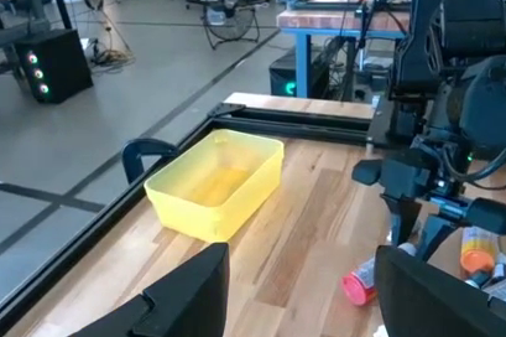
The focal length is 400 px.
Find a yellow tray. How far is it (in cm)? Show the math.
Pixel: (208, 191)
Endpoints: (165, 225), (278, 141)
Apparent size = √((278 − 165)² + (225 − 141)²) = 141 px
Actual size ≈ 20.8 cm
Distance = focal length × actual size ÷ apparent size = 400 × 20.8 ÷ 141 = 59.0 cm
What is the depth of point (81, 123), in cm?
294.9
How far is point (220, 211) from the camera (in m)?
0.498
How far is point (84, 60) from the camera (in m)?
3.446
